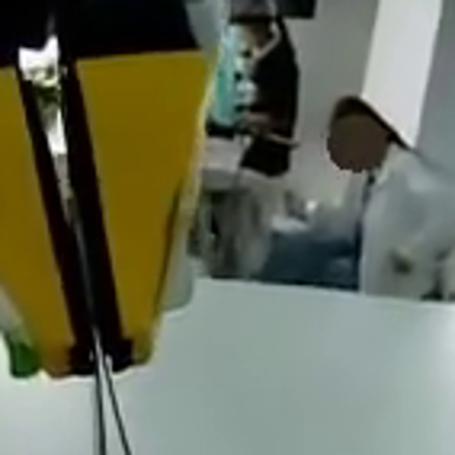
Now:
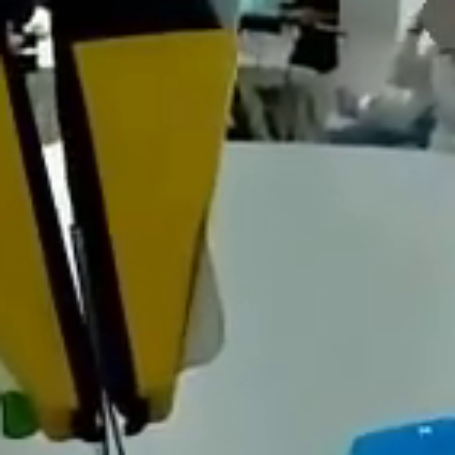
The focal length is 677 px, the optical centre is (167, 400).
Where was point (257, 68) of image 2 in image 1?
[208, 169]
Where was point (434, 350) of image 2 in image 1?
out of view
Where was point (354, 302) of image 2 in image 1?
out of view
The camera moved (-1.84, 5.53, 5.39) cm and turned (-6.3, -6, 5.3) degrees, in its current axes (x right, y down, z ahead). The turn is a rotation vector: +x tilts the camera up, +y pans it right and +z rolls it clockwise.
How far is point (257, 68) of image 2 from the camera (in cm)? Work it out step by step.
Same point in image 1: (208, 169)
Lens distortion: too large to triangulate
Estimated depth ≈ 204.0 cm
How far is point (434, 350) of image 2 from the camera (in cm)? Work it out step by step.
Same point in image 1: out of view, so can't triangulate
Estimated depth ≈ 32.1 cm
